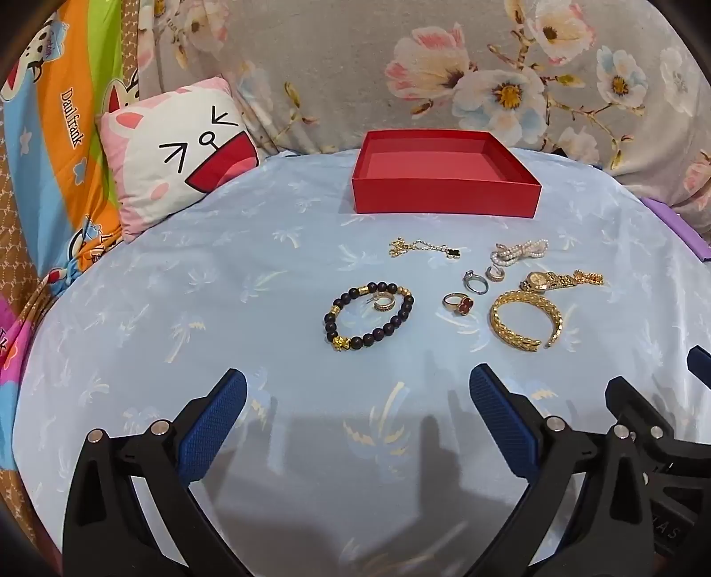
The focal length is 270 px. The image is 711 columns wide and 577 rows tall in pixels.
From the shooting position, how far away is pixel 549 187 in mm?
359

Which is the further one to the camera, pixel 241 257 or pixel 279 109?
pixel 279 109

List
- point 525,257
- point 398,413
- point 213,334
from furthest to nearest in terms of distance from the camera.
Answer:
point 525,257 > point 213,334 > point 398,413

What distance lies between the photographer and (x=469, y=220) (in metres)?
0.301

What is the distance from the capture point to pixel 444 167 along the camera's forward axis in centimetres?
42.4

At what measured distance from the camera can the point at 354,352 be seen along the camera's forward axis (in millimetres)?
176

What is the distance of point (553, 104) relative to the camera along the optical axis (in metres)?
0.376

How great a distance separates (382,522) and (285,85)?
0.720 metres

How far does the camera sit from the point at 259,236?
1.045 ft

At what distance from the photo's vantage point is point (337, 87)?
1.582ft

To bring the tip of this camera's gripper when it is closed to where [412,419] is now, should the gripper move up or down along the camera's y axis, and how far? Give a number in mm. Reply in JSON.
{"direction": "down", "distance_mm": 38}

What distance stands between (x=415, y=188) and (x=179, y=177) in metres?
0.445

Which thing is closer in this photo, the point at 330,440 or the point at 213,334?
the point at 330,440

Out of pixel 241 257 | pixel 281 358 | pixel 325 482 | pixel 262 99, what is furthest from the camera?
pixel 262 99

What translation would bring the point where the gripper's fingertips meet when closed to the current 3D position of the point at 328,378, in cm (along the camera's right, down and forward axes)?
(-1.7, 2.2, 3.2)

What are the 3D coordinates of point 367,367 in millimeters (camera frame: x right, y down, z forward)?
(7, 50, 166)

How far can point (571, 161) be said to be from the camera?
0.416 meters

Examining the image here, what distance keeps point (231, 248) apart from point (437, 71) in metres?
0.521

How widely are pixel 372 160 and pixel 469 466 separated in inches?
19.25

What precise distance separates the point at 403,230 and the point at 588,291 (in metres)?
0.210

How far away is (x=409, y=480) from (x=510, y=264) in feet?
0.682

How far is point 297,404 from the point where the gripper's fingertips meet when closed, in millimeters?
53

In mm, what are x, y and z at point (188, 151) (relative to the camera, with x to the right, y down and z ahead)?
(-336, -273, 422)

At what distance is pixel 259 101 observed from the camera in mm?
530

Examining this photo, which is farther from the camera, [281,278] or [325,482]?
[281,278]

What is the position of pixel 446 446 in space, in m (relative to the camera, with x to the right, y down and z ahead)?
(0.048, 0.084, 0.120)

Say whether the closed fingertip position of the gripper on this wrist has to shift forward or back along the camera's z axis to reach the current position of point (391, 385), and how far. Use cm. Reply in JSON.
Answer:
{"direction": "forward", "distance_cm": 2.4}
